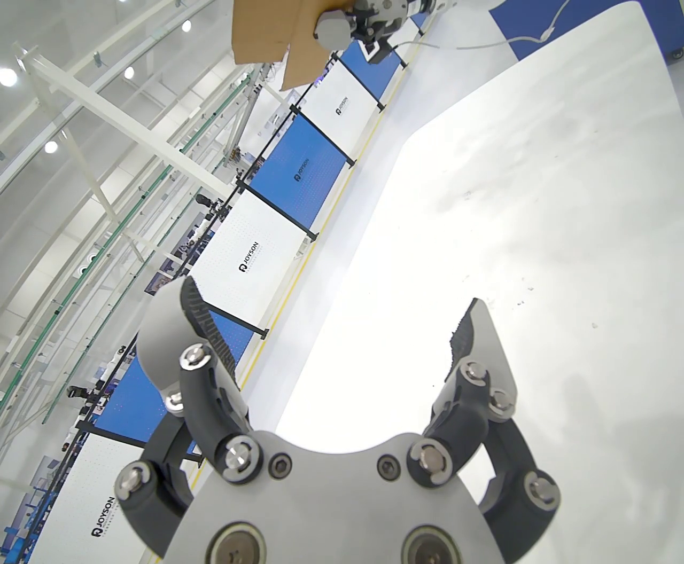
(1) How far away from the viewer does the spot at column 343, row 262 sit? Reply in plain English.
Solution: The spot at column 343, row 262 sits about 2.46 m away.
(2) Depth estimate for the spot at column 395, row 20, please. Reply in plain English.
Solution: It's 0.32 m away.
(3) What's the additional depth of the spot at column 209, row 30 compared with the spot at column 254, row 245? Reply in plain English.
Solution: By about 1.62 m.
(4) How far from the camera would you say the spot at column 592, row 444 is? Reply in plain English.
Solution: Depth: 0.19 m.
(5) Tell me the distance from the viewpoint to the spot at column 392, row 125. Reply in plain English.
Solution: Close to 3.51 m.
